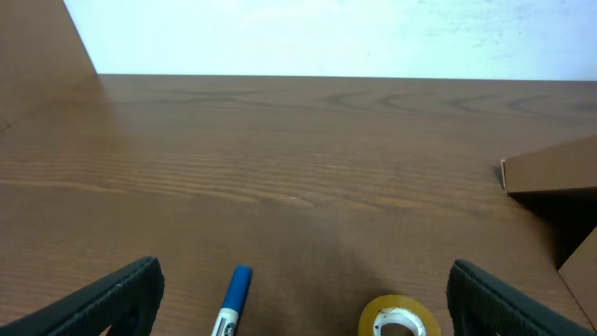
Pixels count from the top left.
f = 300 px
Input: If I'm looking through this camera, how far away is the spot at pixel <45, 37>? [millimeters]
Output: Approximately 543 millimetres.
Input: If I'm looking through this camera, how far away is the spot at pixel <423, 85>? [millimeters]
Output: Approximately 539 millimetres.
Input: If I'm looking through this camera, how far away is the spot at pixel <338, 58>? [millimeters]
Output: Approximately 556 millimetres.
